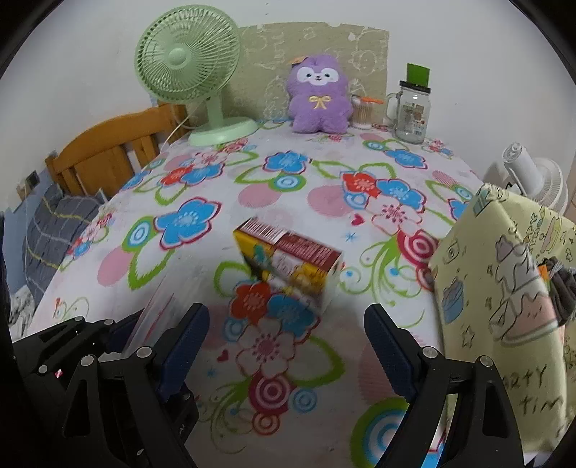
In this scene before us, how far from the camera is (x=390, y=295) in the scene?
0.16 meters

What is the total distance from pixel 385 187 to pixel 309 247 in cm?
19.6

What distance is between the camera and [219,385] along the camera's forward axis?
0.12 meters

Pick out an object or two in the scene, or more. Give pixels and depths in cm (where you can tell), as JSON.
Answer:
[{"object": "purple plush toy", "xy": [319, 95], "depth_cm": 37.5}, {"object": "white fan", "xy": [529, 176]}, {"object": "pale yellow printed fabric bin", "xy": [504, 306]}, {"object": "colourful printed pack", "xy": [288, 263], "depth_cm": 13.2}, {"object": "flowered tablecloth", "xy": [216, 173], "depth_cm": 31.8}]

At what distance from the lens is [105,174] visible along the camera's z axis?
639 millimetres

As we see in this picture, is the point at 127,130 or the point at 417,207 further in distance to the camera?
the point at 127,130

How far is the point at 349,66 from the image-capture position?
1.311 feet

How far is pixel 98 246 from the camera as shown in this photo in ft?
0.73

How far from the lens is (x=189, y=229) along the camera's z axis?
0.752 ft

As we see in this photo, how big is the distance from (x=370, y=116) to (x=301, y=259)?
475mm

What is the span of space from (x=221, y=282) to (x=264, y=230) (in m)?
0.07

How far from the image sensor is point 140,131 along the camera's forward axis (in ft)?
1.72

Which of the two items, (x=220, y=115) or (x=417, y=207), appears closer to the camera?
(x=417, y=207)

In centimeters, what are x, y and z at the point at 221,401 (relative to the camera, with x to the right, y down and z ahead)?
(-4.2, 10.0, 11.4)

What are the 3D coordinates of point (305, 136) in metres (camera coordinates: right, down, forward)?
(0.038, -0.222, 0.409)

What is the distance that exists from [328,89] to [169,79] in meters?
0.31

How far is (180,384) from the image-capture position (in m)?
0.07
